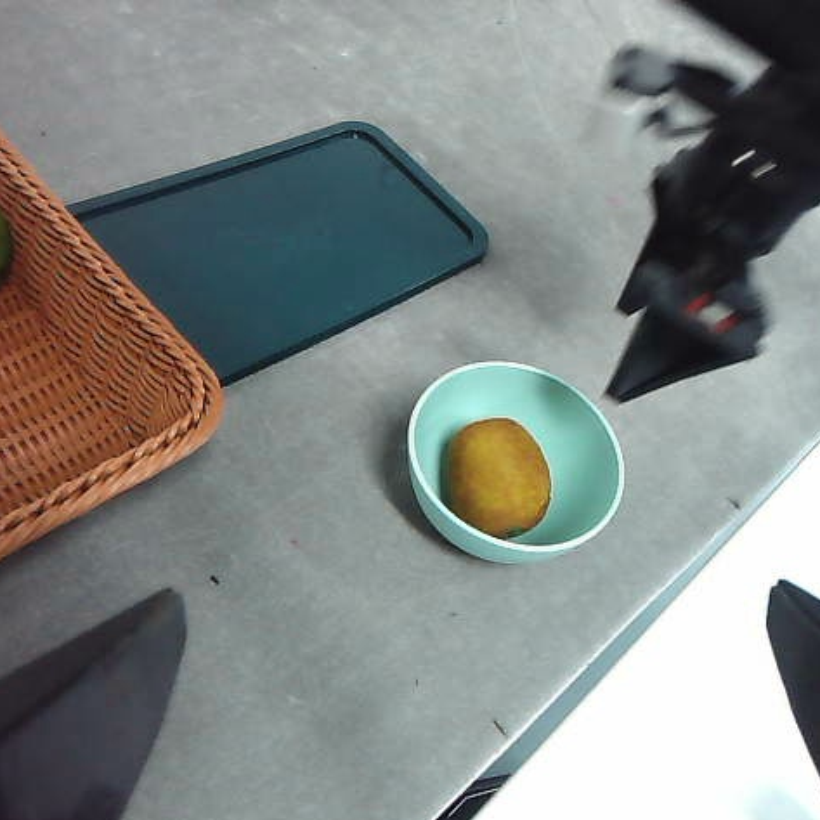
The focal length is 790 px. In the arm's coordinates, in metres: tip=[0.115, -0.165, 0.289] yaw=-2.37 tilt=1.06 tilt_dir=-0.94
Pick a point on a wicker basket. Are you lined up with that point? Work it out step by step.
Wicker basket: pixel (42, 408)
Spot straight below the gripper: below the picture
Offset right in the picture ≈ -0.174 m
Offset up in the picture ≈ 0.208 m
Picture right, in the arm's axes = (cos(yaw), sin(yaw)) = (cos(-2.37), sin(-2.37)) = (-0.717, -0.697)
Picture up, in the arm's axes = (-sin(yaw), cos(yaw)) = (0.697, -0.717)
Move = offset right × picture right + offset up × picture up = -0.174 × (-0.717, -0.697) + 0.208 × (0.697, -0.717) = (0.270, -0.028) m
Target = tip + move = (0.115, -0.165) + (0.270, -0.028) = (0.385, -0.193) m
Distance to move = √(0.270² + (-0.028)²) = 0.271 m
Lined up (within 0.02 m)? 0.271 ≥ 0.02, so no
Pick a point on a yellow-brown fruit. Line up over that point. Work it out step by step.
Yellow-brown fruit: pixel (496, 477)
Spot straight below the gripper: below the picture
Offset right in the picture ≈ 0.063 m
Offset up in the picture ≈ 0.185 m
Picture right, in the arm's axes = (cos(yaw), sin(yaw)) = (cos(-2.37), sin(-2.37)) = (-0.717, -0.697)
Picture up, in the arm's axes = (-sin(yaw), cos(yaw)) = (0.697, -0.717)
Move = offset right × picture right + offset up × picture up = 0.063 × (-0.717, -0.697) + 0.185 × (0.697, -0.717) = (0.084, -0.177) m
Target = tip + move = (0.115, -0.165) + (0.084, -0.177) = (0.199, -0.342) m
Distance to move = √(0.084² + (-0.177)²) = 0.196 m
Already lined up (within 0.02 m)? 0.196 ≥ 0.02, so no
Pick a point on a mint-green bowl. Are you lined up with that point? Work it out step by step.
Mint-green bowl: pixel (592, 422)
Spot straight below the gripper: below the picture
Offset right in the picture ≈ 0.118 m
Offset up in the picture ≈ 0.228 m
Picture right, in the arm's axes = (cos(yaw), sin(yaw)) = (cos(-2.37), sin(-2.37)) = (-0.717, -0.697)
Picture up, in the arm's axes = (-sin(yaw), cos(yaw)) = (0.697, -0.717)
Move = offset right × picture right + offset up × picture up = 0.118 × (-0.717, -0.697) + 0.228 × (0.697, -0.717) = (0.074, -0.246) m
Target = tip + move = (0.115, -0.165) + (0.074, -0.246) = (0.189, -0.411) m
Distance to move = √(0.074² + (-0.246)²) = 0.257 m
Lined up (within 0.02 m)? 0.257 ≥ 0.02, so no
